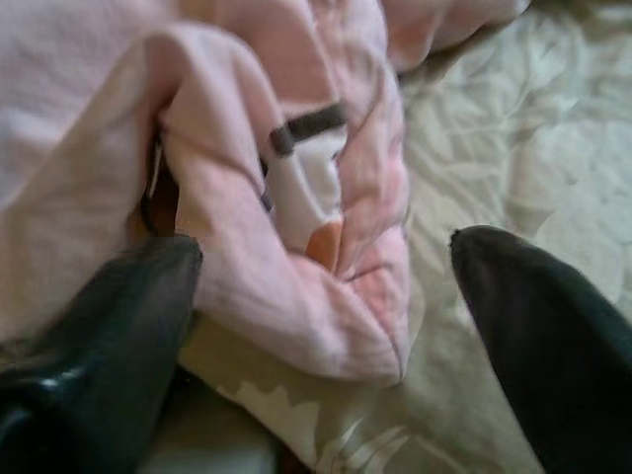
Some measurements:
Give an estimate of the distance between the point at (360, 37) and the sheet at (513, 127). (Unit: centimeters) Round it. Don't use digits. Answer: Eleven centimetres.
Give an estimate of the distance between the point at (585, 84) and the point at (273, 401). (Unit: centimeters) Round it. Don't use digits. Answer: Twenty-six centimetres.
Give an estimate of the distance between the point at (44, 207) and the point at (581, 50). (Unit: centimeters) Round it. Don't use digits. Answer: Thirty-one centimetres.
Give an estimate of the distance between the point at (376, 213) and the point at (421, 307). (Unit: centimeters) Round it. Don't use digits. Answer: Six centimetres.
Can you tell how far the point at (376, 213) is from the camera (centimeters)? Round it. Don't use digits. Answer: Seventeen centimetres.
